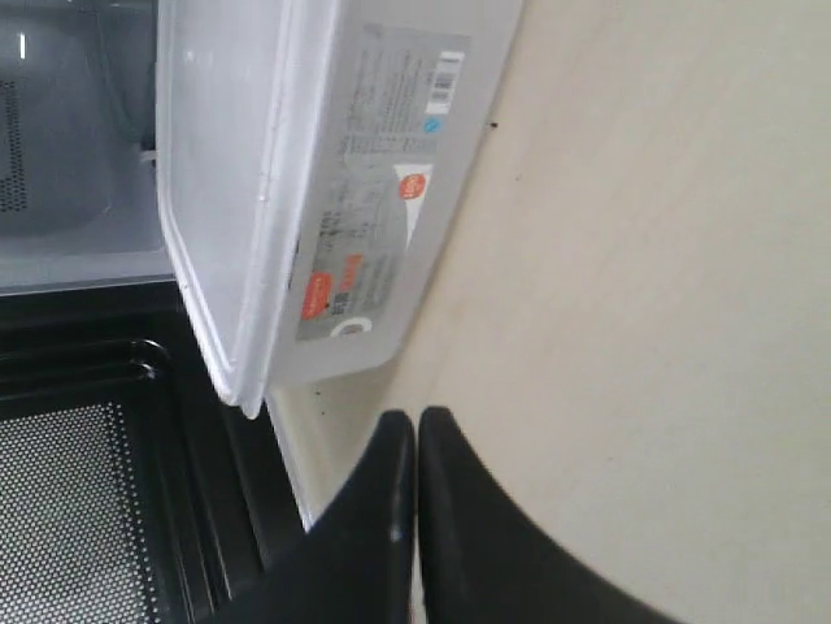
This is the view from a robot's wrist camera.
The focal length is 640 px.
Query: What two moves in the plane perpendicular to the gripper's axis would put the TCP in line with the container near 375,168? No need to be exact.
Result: left 1 centimeter, up 4 centimeters
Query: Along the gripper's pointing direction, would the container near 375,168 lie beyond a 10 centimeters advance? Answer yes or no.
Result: no
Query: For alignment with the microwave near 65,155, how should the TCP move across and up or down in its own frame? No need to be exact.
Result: left 23 centimeters, up 1 centimeter
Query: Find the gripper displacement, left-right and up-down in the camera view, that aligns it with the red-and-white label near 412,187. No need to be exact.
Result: left 0 centimeters, up 4 centimeters
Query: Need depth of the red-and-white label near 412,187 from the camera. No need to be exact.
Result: 18 centimeters
